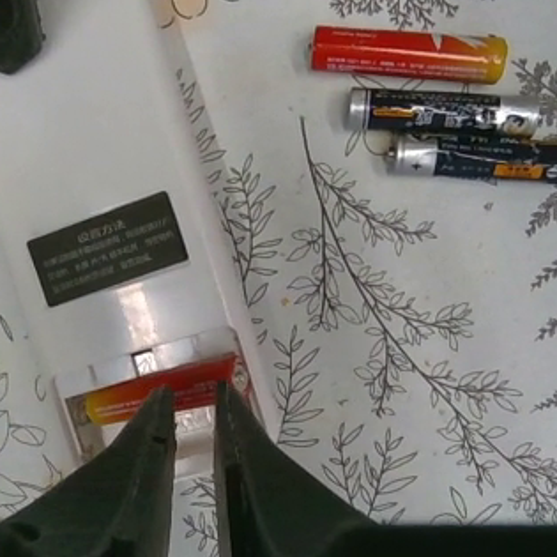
Quick one: depth of the red-orange battery at (343, 50)? Tell me briefly.
0.158 m from the camera.
What does the red-orange battery at (343, 50) measure lengthwise? Tell me briefly.
Approximately 0.043 m.
